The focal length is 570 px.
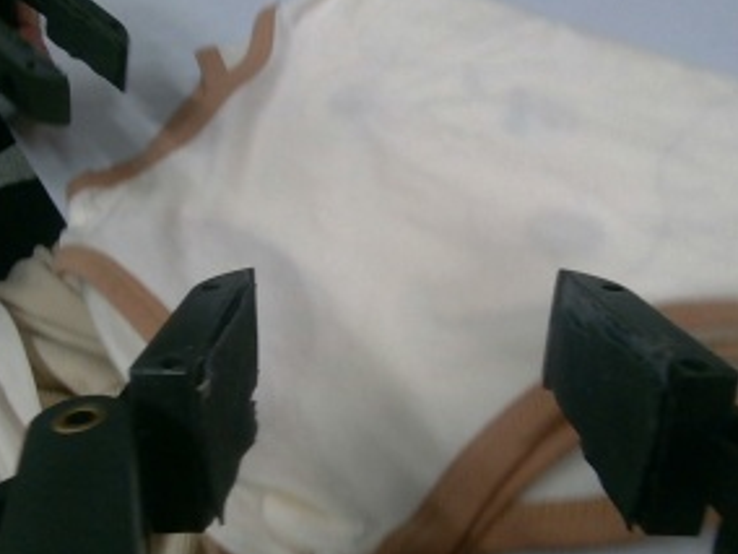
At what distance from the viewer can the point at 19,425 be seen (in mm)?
224

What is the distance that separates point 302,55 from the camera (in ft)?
0.907

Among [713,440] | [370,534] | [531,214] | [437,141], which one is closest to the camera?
[713,440]

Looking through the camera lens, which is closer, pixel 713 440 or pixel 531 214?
pixel 713 440

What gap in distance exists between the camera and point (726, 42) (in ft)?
0.719

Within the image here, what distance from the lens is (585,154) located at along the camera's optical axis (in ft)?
0.649

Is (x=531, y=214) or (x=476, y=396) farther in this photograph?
(x=531, y=214)

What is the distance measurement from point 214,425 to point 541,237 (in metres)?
0.136

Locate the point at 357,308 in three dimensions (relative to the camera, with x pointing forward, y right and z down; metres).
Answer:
(0.181, -0.004, 0.010)

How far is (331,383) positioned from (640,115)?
0.473ft

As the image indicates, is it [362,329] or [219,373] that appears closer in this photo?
[219,373]

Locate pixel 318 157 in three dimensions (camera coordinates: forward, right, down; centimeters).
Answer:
(22.9, -2.1, -4.8)

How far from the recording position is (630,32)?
0.235 meters

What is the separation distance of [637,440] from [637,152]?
0.482ft

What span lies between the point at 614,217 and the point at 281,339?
0.366 feet

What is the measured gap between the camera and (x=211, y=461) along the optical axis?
0.070 meters

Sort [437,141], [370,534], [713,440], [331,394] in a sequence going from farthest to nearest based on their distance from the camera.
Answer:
[437,141]
[331,394]
[370,534]
[713,440]

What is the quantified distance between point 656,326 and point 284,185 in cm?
16.6

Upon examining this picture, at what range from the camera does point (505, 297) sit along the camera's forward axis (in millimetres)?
171

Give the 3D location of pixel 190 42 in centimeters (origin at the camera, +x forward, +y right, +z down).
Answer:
(31.5, -10.0, -13.2)

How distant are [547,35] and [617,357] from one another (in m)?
0.205

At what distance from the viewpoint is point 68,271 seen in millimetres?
207

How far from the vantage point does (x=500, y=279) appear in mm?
175
